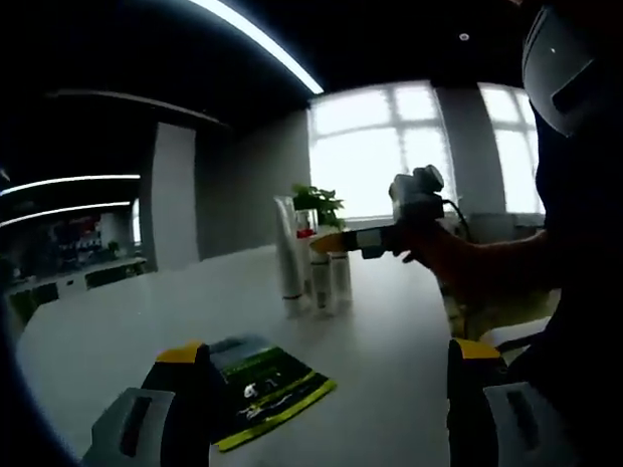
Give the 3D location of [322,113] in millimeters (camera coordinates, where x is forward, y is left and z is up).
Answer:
(2476, -114, 1571)

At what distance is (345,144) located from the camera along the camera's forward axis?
7.843 feet

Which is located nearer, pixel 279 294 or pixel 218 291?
pixel 279 294

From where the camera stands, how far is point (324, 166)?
250.9 centimetres

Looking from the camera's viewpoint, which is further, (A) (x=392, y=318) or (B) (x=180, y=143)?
(B) (x=180, y=143)

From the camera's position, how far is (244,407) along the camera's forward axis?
0.406ft

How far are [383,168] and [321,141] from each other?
85.1cm

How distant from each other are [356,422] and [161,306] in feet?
1.490

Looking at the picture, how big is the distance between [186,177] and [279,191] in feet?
4.553

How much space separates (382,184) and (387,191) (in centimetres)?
9.8

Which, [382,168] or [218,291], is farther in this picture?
[382,168]

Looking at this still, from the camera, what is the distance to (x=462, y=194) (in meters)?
1.850

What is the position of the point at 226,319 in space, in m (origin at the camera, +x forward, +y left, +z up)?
(0.311, 0.143, -0.139)

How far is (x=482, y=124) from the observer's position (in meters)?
1.640

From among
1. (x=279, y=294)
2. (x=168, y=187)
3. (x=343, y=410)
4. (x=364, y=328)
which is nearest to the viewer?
(x=343, y=410)

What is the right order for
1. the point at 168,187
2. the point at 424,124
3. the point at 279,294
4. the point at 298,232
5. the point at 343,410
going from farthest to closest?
the point at 168,187 → the point at 424,124 → the point at 279,294 → the point at 298,232 → the point at 343,410

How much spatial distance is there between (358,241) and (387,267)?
1.148 feet

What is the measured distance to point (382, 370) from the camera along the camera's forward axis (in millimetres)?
162

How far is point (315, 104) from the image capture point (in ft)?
8.208

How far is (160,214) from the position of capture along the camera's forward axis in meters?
2.203

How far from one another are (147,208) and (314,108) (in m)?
2.555

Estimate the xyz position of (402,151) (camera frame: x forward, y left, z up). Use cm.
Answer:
(213.9, -101.4, 95.6)

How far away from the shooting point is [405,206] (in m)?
0.241
